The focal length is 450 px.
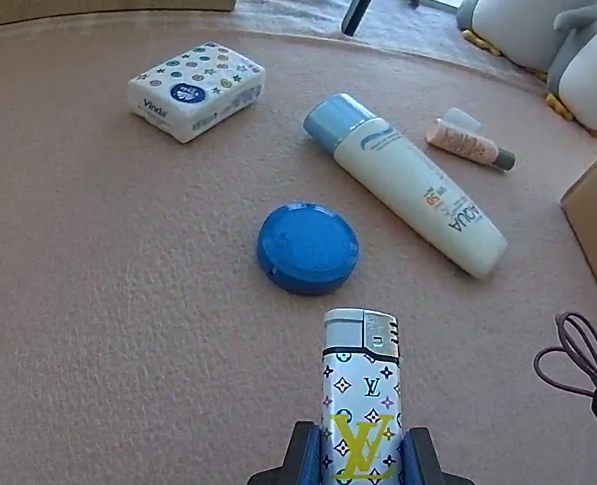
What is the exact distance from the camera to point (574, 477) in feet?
0.602

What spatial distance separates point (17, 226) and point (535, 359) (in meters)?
0.292

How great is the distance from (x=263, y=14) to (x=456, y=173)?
248 millimetres

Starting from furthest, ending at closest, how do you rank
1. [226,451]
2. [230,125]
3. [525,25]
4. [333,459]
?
[525,25], [230,125], [226,451], [333,459]

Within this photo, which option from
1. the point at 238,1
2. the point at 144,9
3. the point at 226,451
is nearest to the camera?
the point at 226,451

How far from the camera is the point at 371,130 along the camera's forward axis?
0.865 ft

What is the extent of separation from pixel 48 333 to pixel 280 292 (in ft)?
0.367

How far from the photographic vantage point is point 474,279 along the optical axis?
252mm

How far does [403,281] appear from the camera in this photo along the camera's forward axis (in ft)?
0.777

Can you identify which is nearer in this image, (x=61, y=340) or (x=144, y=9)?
(x=61, y=340)

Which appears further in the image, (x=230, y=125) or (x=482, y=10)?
(x=482, y=10)

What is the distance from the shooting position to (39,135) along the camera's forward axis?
24.5 cm

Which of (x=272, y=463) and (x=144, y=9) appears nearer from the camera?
(x=272, y=463)

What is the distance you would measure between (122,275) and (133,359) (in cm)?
4.3

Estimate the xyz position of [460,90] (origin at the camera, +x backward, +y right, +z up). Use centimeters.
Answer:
(-40.1, 15.1, 15.4)

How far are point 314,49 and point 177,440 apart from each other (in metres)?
0.332

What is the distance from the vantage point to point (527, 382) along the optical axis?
0.705ft

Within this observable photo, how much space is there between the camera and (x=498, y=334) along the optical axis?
23.1cm

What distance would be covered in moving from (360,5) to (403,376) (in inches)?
14.35

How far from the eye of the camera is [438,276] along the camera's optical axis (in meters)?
0.245

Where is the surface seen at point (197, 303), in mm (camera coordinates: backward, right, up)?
(-201, -47, -27)

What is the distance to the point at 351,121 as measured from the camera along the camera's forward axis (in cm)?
26.7

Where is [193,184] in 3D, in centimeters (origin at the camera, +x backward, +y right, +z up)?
(-24.5, -5.8, 3.3)
